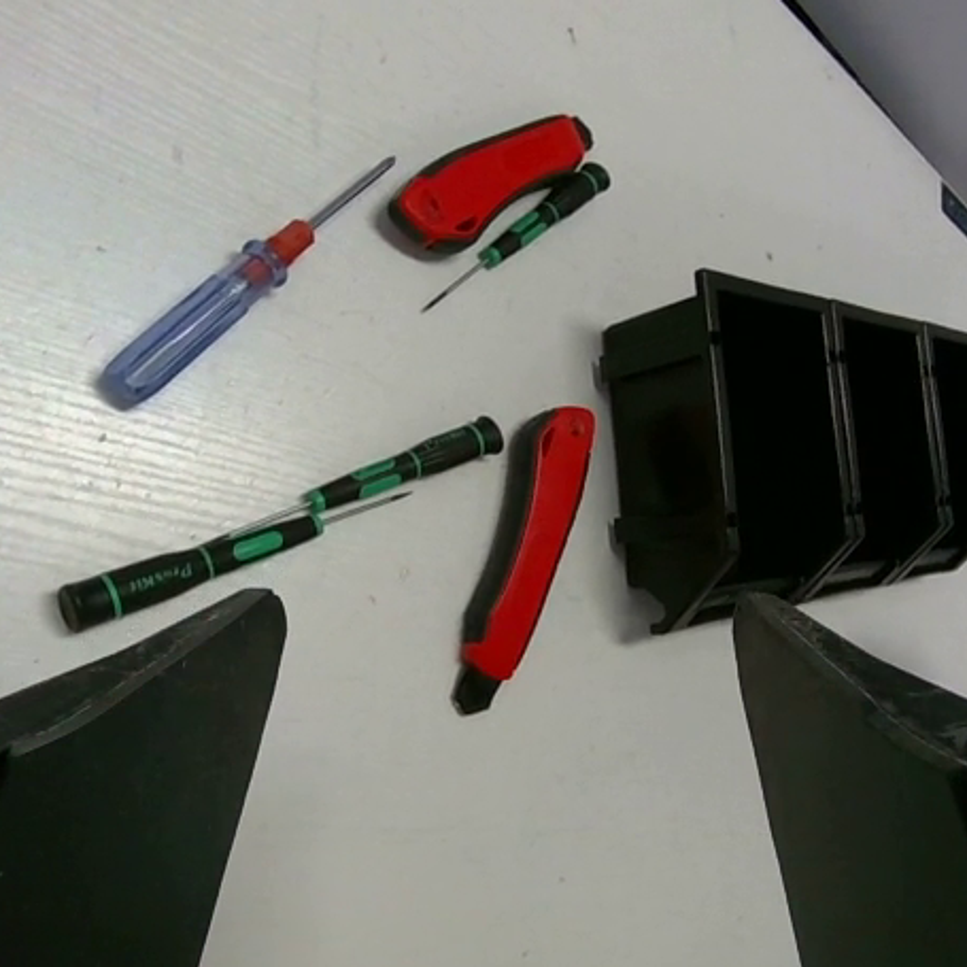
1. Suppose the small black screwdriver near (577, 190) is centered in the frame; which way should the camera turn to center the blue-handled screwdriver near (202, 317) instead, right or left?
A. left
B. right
A
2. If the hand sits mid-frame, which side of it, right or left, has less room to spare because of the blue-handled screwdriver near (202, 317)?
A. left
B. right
A
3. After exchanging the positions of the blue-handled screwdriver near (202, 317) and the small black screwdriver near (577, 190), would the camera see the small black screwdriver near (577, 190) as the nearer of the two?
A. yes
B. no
A
